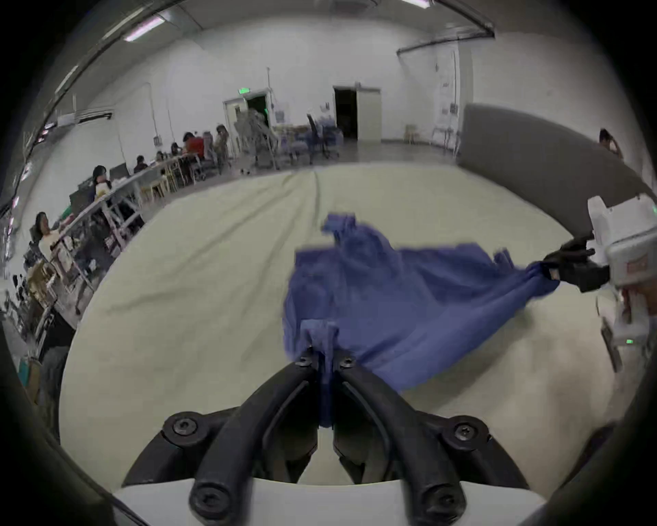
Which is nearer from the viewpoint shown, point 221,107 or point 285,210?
point 285,210

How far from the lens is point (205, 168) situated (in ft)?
11.47

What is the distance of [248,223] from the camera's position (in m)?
0.52

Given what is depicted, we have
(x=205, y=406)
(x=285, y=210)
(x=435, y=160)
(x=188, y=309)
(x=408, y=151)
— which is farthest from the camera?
(x=408, y=151)

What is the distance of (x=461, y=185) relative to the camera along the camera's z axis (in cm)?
73.3

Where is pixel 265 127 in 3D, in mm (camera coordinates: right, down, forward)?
(-1043, -2240, 2592)

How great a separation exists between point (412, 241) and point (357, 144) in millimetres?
6219

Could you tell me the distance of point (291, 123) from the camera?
5.15 meters

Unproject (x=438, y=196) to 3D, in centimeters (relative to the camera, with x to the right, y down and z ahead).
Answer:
(40.5, -25.1, 61.7)

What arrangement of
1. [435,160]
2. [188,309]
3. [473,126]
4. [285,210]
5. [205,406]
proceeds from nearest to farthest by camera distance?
[205,406], [188,309], [285,210], [473,126], [435,160]

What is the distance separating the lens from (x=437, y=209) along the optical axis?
53.1cm

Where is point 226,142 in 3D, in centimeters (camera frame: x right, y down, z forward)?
(-266.0, -314.6, 397.6)

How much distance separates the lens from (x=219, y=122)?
4.50 m

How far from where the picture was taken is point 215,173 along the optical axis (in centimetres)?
371.7

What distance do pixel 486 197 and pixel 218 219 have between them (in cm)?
106.9

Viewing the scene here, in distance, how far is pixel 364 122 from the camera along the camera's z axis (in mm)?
5544

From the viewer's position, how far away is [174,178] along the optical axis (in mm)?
3361

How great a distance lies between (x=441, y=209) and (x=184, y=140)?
4919 millimetres

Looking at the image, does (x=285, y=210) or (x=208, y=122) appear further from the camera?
(x=208, y=122)

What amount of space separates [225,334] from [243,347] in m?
0.04

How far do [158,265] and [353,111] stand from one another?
7186mm

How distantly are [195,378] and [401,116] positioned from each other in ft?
26.69

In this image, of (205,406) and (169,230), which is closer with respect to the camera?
(205,406)
